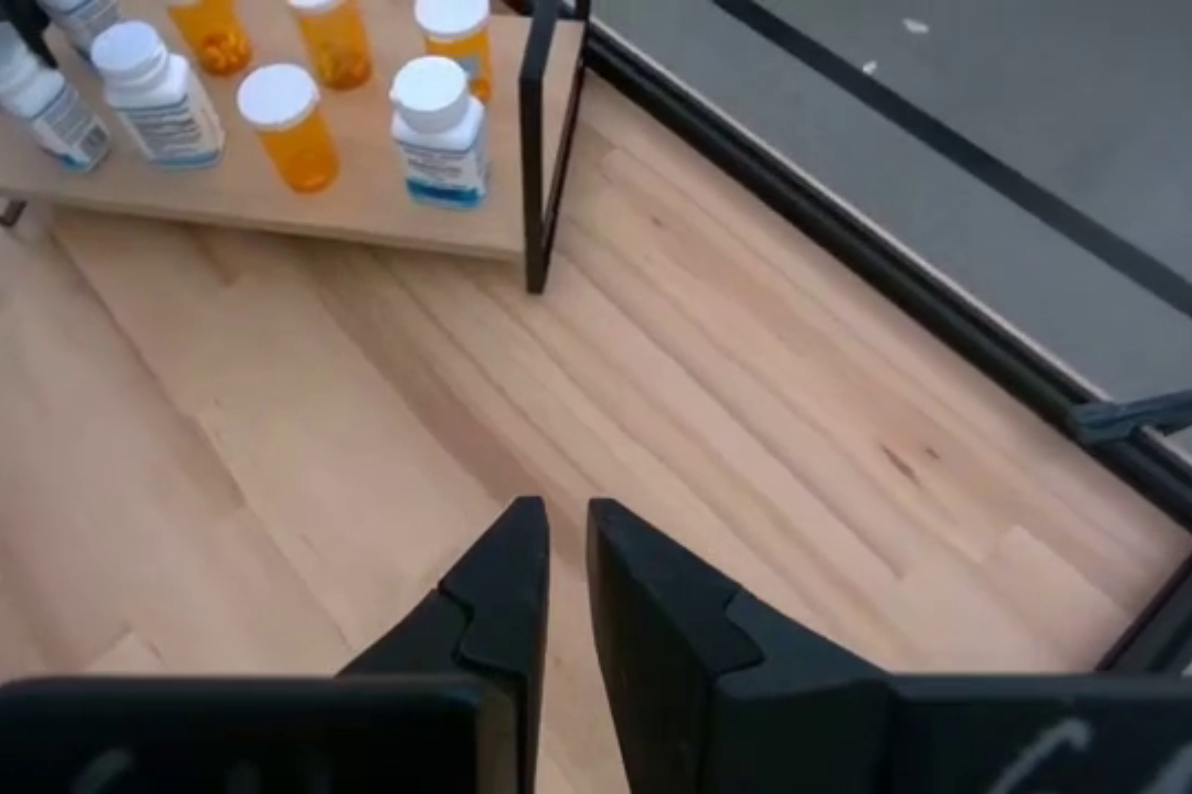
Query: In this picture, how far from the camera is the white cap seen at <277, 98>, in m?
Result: 0.407 m or so.
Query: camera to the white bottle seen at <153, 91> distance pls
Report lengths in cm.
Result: Somewhere near 42.2 cm.
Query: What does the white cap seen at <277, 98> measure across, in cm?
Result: Roughly 4.7 cm.
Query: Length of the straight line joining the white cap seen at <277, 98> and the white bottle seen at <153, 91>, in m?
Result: Roughly 0.080 m.
